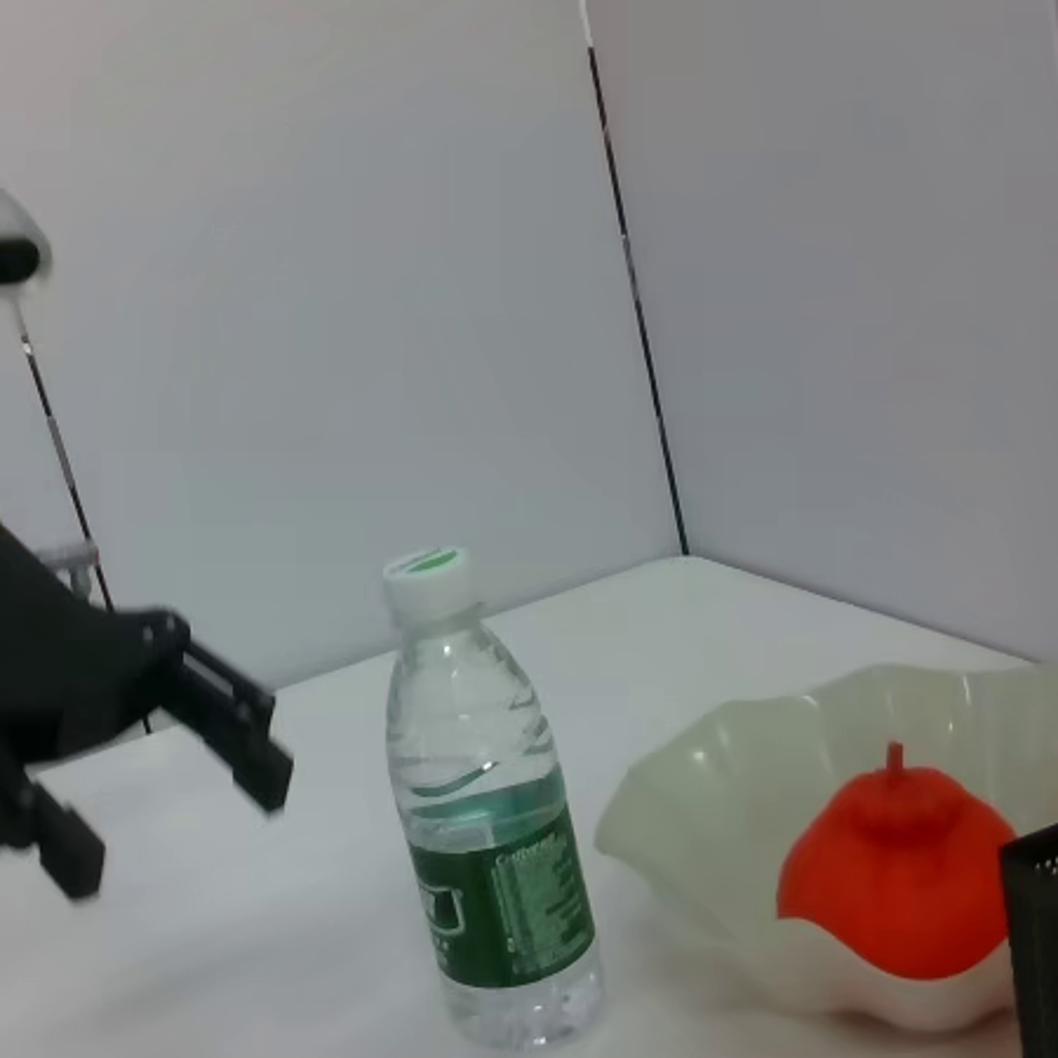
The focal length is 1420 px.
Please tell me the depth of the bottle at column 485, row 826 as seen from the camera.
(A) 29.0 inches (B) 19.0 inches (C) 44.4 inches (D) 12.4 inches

(B) 19.0 inches

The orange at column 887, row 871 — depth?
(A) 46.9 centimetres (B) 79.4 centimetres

(A) 46.9 centimetres

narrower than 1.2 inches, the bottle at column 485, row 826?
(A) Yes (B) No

(B) No

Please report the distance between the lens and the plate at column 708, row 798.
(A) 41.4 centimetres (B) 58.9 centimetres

(B) 58.9 centimetres

